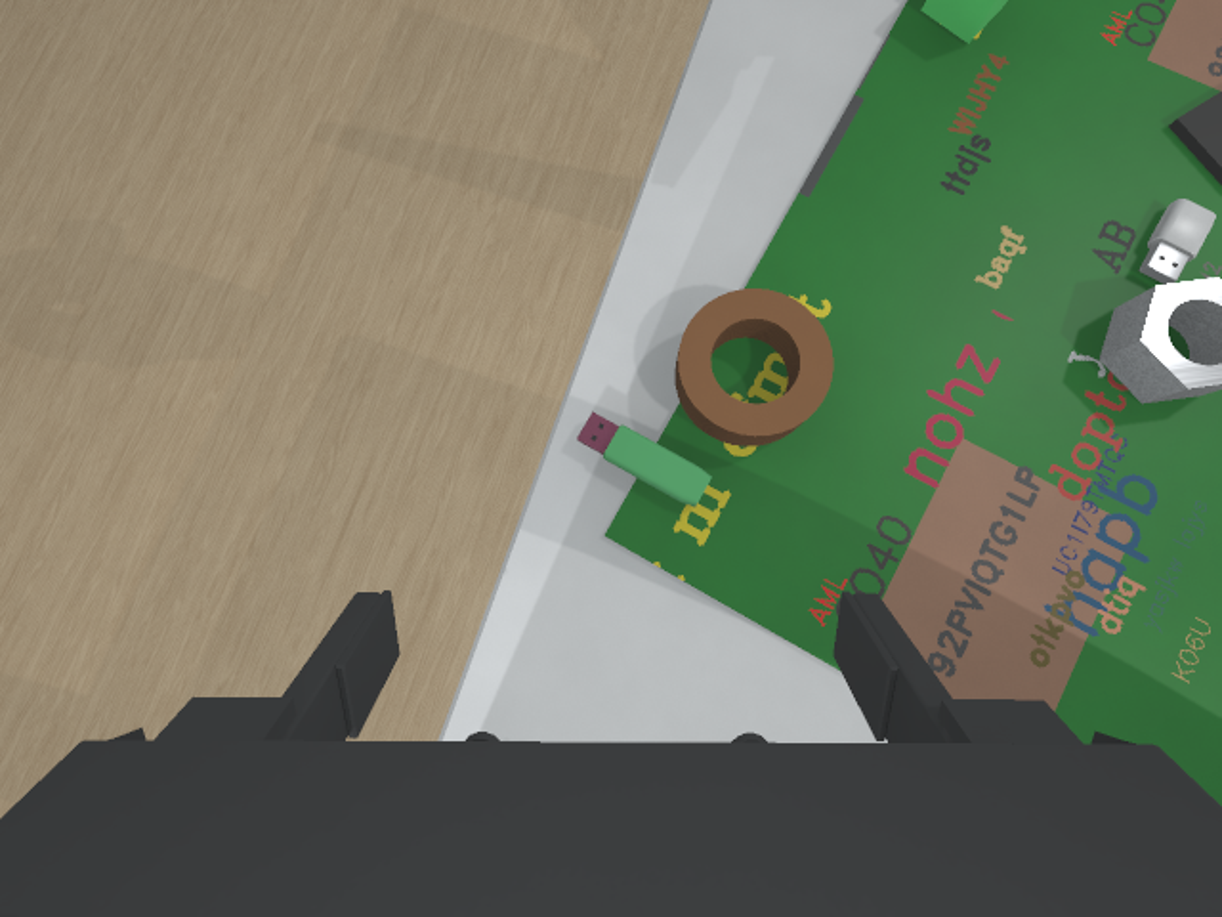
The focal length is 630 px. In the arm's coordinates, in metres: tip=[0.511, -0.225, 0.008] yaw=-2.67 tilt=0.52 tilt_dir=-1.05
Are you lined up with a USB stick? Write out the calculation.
USB stick: pixel (646, 459)
Where the gripper would land: (622, 601)
Gap right in the picture ≈ 0.008 m
Gap up in the picture ≈ 0.052 m
Picture right, in the arm's axes = (cos(yaw), sin(yaw)) = (cos(-2.67), sin(-2.67)) = (-0.891, -0.454)
Picture up, in the arm's axes = (-sin(yaw), cos(yaw)) = (0.454, -0.891)
Move = gap right × picture right + gap up × picture up = 0.008 × (-0.891, -0.454) + 0.052 × (0.454, -0.891) = (0.016, -0.050) m
Target = tip + move = (0.511, -0.225) + (0.016, -0.050) = (0.527, -0.275) m
Length of the move = √(0.016² + (-0.050)²) = 0.052 m
Lined up (within 0.02 m)? 0.052 ≥ 0.02, so no
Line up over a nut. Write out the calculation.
Nut: pixel (1150, 350)
Where the gripper would land: (622, 601)
Gap right in the picture ≈ 0.185 m
Gap up in the picture ≈ 0.088 m
Picture right, in the arm's axes = (cos(yaw), sin(yaw)) = (cos(-2.67), sin(-2.67)) = (-0.891, -0.454)
Picture up, in the arm's axes = (-sin(yaw), cos(yaw)) = (0.454, -0.891)
Move = gap right × picture right + gap up × picture up = 0.185 × (-0.891, -0.454) + 0.088 × (0.454, -0.891) = (-0.125, -0.162) m
Target = tip + move = (0.511, -0.225) + (-0.125, -0.162) = (0.386, -0.387) m
Length of the move = √((-0.125)² + (-0.162)²) = 0.205 m
Lined up already (within 0.02 m)? 0.205 ≥ 0.02, so no
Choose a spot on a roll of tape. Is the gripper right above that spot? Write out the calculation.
Roll of tape: pixel (772, 329)
Where the gripper would land: (622, 601)
Gap right in the picture ≈ 0.055 m
Gap up in the picture ≈ 0.100 m
Picture right, in the arm's axes = (cos(yaw), sin(yaw)) = (cos(-2.67), sin(-2.67)) = (-0.891, -0.454)
Picture up, in the arm's axes = (-sin(yaw), cos(yaw)) = (0.454, -0.891)
Move = gap right × picture right + gap up × picture up = 0.055 × (-0.891, -0.454) + 0.100 × (0.454, -0.891) = (-0.004, -0.114) m
Target = tip + move = (0.511, -0.225) + (-0.004, -0.114) = (0.507, -0.339) m
Length of the move = √((-0.004)² + (-0.114)²) = 0.114 m
Lined up (within 0.02 m)? 0.114 ≥ 0.02, so no
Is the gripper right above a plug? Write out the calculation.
Plug: pixel (1177, 239)
Where the gripper would land: (622, 601)
Gap right in the picture ≈ 0.211 m
Gap up in the picture ≈ 0.137 m
Picture right, in the arm's axes = (cos(yaw), sin(yaw)) = (cos(-2.67), sin(-2.67)) = (-0.891, -0.454)
Picture up, in the arm's axes = (-sin(yaw), cos(yaw)) = (0.454, -0.891)
Move = gap right × picture right + gap up × picture up = 0.211 × (-0.891, -0.454) + 0.137 × (0.454, -0.891) = (-0.126, -0.218) m
Target = tip + move = (0.511, -0.225) + (-0.126, -0.218) = (0.385, -0.443) m
Length of the move = √((-0.126)² + (-0.218)²) = 0.252 m
Lined up (within 0.02 m)? 0.252 ≥ 0.02, so no
